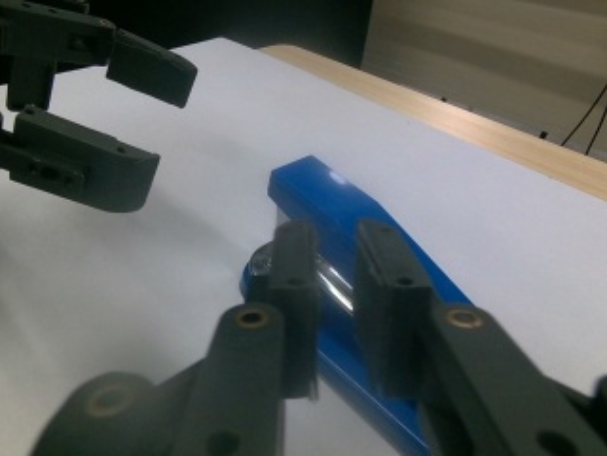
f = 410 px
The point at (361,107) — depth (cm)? 35.5cm or so.
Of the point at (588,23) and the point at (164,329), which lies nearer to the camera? It looks like the point at (164,329) is nearer.
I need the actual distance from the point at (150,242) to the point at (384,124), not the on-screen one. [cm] About 20.7cm.
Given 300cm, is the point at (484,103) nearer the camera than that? Yes.
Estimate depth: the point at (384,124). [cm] Roughly 33.3cm from the viewpoint.
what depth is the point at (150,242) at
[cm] About 21.8cm from the camera.
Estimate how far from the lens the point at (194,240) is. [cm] The point at (194,240) sits about 22.0cm away.
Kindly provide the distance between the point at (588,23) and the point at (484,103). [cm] 33.4cm or so.
